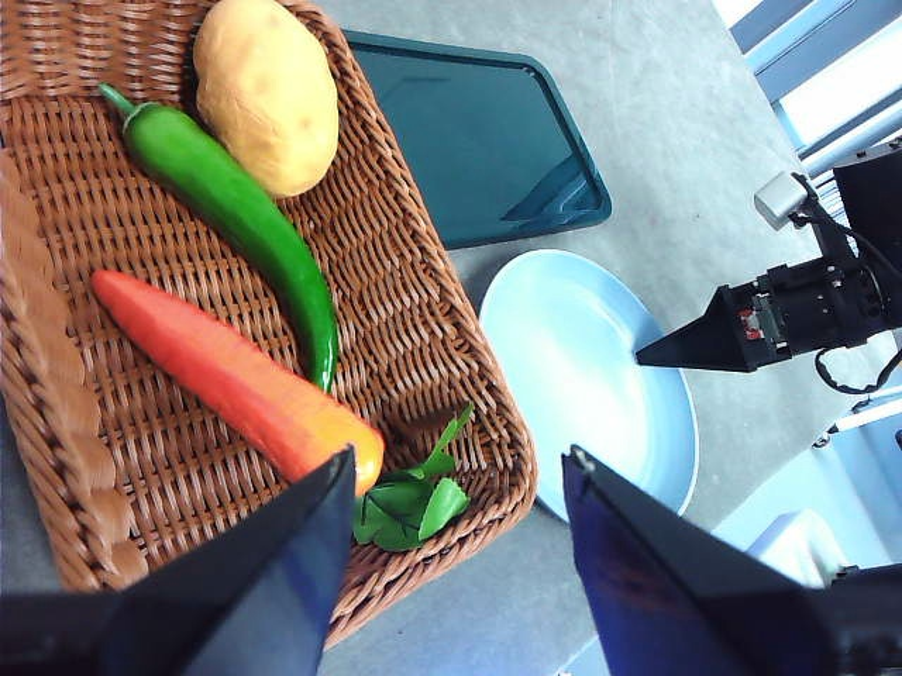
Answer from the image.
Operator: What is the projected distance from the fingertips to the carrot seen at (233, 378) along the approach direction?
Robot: Roughly 0.133 m.
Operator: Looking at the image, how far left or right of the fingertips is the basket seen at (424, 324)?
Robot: It comes to 0.020 m to the left.
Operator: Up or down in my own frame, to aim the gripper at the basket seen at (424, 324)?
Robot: It's down in the gripper's frame.
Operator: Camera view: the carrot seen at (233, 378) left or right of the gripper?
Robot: Left!
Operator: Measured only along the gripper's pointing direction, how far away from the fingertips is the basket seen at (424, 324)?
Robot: The basket seen at (424, 324) is 0.205 m ahead.
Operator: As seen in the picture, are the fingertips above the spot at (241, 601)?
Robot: Yes.
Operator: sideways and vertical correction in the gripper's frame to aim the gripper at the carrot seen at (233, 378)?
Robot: You'd move 0.094 m to the left and 0.035 m down.
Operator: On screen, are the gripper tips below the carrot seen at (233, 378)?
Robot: Yes.
